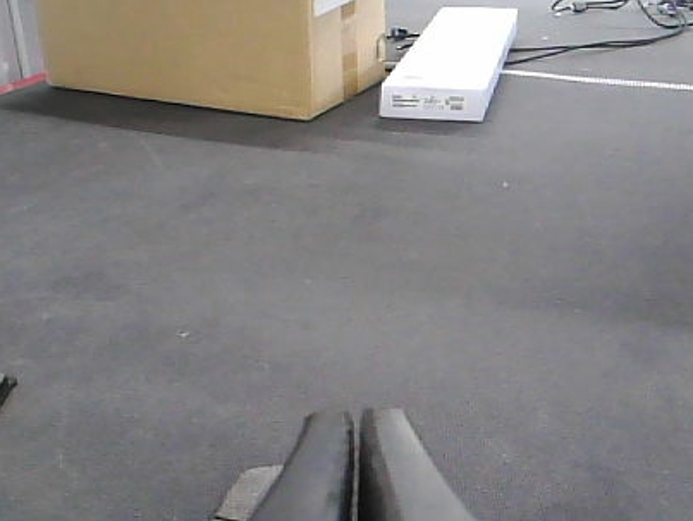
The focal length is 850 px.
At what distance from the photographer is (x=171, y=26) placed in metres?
1.169

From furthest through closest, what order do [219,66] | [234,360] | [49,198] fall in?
1. [219,66]
2. [49,198]
3. [234,360]

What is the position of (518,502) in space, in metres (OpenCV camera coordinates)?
(0.097, 0.137, 0.478)

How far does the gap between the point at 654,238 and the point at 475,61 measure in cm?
51.8

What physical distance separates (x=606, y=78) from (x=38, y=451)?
3.505 ft

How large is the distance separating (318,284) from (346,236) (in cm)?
10.1

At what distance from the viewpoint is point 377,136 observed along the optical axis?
1.088 metres

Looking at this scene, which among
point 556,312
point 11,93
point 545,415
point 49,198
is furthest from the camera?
point 11,93

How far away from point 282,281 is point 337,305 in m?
0.064

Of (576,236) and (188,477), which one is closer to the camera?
(188,477)

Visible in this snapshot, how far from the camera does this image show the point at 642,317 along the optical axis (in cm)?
66.3

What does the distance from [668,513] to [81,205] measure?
65.0cm

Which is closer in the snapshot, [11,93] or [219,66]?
[219,66]

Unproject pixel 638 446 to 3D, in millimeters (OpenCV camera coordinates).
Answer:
(179, 114, 521)

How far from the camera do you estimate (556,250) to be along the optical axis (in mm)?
773

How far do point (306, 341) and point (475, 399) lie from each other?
0.140 m

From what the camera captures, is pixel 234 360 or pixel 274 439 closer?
pixel 274 439

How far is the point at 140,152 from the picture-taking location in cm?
105.1

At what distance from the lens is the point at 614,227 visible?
0.818 metres

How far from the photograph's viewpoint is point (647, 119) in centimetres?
112.7

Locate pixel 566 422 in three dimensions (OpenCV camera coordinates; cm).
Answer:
(14.1, 10.4, 54.4)

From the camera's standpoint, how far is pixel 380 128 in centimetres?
111.8

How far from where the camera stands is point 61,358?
0.625 metres
